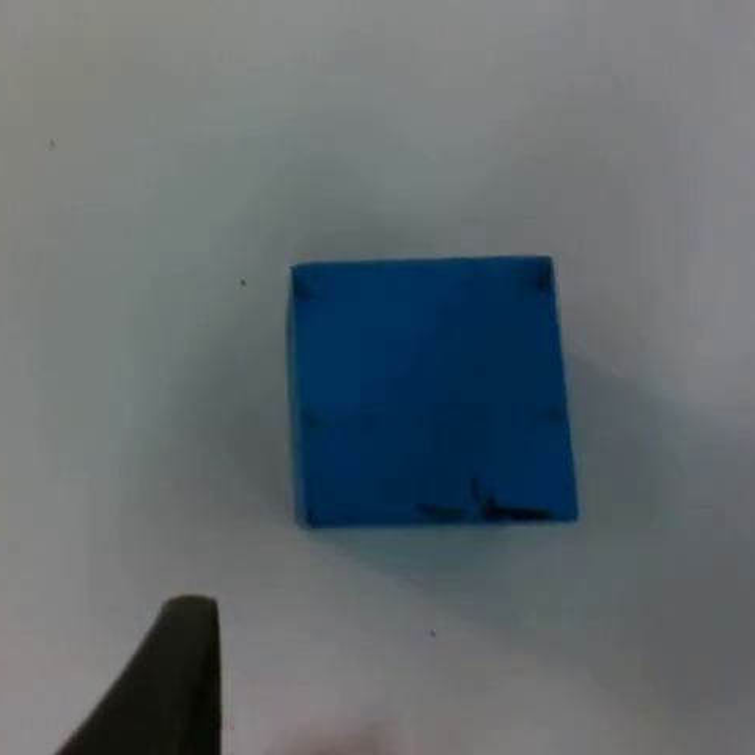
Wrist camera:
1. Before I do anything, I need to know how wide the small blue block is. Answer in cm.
about 5.0 centimetres
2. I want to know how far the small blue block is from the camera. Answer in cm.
about 17.8 centimetres
